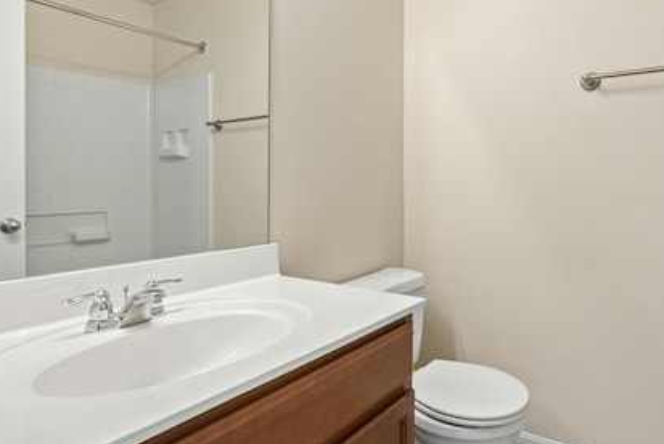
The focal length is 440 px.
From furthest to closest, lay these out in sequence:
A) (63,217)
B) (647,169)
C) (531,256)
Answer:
(531,256), (647,169), (63,217)

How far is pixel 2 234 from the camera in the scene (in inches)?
37.5

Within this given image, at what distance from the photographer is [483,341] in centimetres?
175

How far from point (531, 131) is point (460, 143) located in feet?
0.98

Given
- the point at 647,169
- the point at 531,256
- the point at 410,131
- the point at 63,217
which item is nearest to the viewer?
the point at 63,217

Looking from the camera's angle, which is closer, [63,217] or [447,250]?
[63,217]

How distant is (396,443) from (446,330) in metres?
0.97

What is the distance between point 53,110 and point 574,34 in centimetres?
157

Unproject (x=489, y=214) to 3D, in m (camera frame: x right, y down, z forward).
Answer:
(0.65, -0.03, 1.69)

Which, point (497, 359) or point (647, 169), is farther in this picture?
point (497, 359)

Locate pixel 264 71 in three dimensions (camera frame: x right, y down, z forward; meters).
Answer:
(-0.19, -0.46, 1.36)

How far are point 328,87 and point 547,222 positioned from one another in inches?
37.6

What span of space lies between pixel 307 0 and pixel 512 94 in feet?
2.73

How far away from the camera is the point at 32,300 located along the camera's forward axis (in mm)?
959

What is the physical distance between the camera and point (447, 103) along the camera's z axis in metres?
1.79

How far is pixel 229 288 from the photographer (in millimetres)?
1242

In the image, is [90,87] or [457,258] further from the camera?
[457,258]

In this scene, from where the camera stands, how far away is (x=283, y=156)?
1.43 meters

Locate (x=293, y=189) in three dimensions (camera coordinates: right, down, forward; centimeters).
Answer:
(-11, -11, 146)

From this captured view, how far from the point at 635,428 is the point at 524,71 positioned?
4.44 feet

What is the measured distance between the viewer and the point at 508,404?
1267mm

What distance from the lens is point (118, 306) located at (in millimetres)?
1051

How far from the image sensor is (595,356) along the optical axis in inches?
57.6
